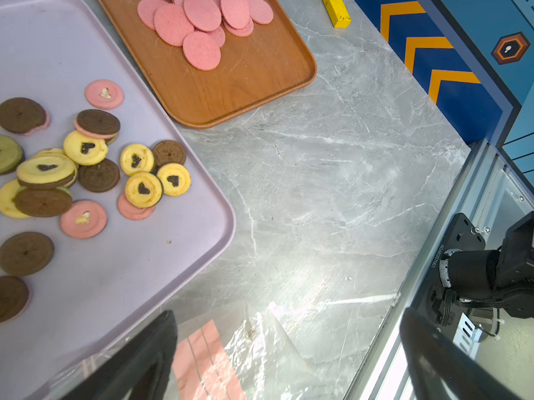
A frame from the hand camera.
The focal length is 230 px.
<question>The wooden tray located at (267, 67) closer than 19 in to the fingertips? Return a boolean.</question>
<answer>True</answer>
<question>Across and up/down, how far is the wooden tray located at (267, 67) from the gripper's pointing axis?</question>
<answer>Left: 1.3 in and up: 3.5 in</answer>
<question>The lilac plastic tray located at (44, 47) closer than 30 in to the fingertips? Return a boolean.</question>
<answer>True</answer>
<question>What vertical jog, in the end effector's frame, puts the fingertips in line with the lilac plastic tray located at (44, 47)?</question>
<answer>Up: 4.2 in</answer>
